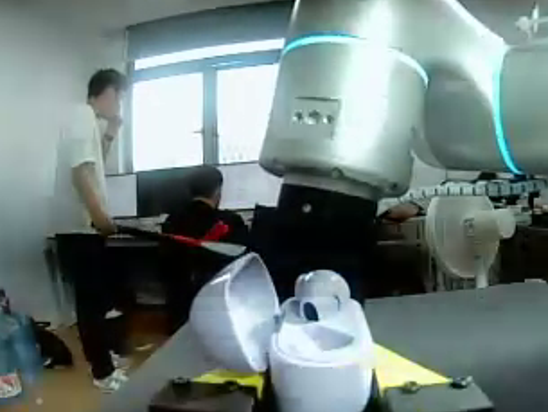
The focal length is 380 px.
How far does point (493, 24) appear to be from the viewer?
246.9 cm

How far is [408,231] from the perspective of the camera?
2230 mm

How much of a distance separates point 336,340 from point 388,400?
0.076 ft

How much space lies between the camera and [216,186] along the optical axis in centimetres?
188.2

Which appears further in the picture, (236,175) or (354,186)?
(236,175)

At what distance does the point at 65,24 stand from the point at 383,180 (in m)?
3.433

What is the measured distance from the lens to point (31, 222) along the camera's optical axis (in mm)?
2368

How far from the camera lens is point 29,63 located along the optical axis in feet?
7.552

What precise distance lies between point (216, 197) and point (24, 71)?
1.904 metres

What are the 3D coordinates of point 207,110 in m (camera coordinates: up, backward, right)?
(0.802, -3.113, -0.574)

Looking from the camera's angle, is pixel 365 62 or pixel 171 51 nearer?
pixel 365 62

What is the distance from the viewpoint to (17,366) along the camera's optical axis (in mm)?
1522

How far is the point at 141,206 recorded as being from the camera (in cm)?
273.9

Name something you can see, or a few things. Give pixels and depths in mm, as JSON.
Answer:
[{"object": "case", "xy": [322, 371], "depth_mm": 88}]

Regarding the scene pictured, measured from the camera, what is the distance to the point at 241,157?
3.065 metres

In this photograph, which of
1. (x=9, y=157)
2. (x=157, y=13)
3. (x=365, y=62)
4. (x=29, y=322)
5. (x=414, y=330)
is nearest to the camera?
(x=365, y=62)

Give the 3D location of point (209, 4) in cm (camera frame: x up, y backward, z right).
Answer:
(167.6, -282.8, -58.3)

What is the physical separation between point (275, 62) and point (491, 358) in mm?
2979
